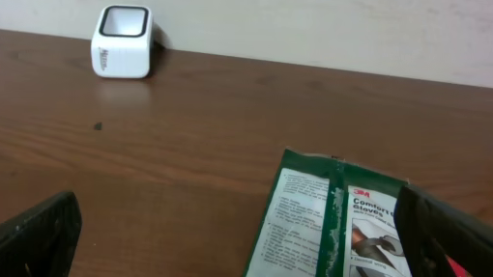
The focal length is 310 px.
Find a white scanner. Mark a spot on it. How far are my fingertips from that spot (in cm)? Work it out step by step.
Where the fingertips would meet: pixel (231, 217), depth ≈ 9.5 cm
White scanner: pixel (125, 41), depth ≈ 47.1 cm
Ahead = object depth − fingertip depth = 47.1 − 9.5 = 37.6 cm
Right of the fingertips ≈ -16.1 cm
Down from the fingertips ≈ -12.5 cm
Total distance = √(ahead² + right² + down²) = √(37.6² + (-16.1)² + (-12.5)²) = 42.8 cm
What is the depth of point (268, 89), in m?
0.52
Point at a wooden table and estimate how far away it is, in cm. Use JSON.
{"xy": [167, 142], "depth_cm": 38.1}
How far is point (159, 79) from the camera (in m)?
0.52
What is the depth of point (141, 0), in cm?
57.8
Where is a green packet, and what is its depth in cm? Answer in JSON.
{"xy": [332, 218], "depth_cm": 28.2}
